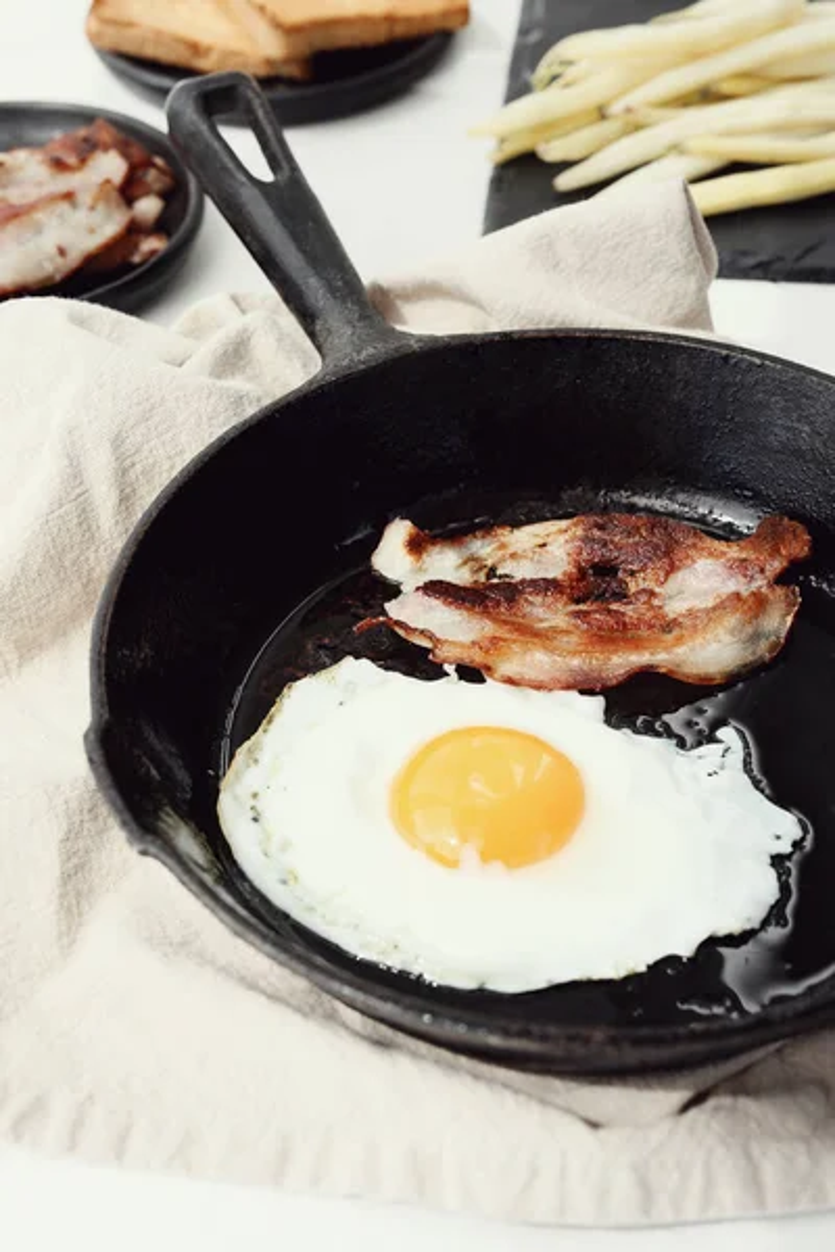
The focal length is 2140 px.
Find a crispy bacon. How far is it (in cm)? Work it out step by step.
Pixel: (595, 597)
Opposite edges: (391, 602), (796, 597)
Size in pixels = sqrt((796 - 391)**2 + (602 - 597)**2) = 405 px
Real size ~ 9.9 cm
Distance from the camera = focal length * real size / size in pixels = 2140 * 9.9 / 405 = 52.3 cm
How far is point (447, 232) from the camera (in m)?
0.726
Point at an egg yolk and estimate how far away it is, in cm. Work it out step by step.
Pixel: (487, 798)
Opposite edges: (391, 798), (583, 798)
Size in pixels = 583 - 391 = 192 px
Real size ~ 4.2 cm
Distance from the camera = focal length * real size / size in pixels = 2140 * 4.2 / 192 = 46.8 cm
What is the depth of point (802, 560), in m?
0.540
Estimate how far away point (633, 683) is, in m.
0.510
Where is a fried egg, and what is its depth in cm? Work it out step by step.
Pixel: (495, 831)
Opposite edges: (224, 793), (775, 873)
Size in pixels = sqrt((775 - 224)**2 + (873 - 793)**2) = 557 px
Real size ~ 12.1 cm
Distance from the camera = focal length * real size / size in pixels = 2140 * 12.1 / 557 = 46.5 cm
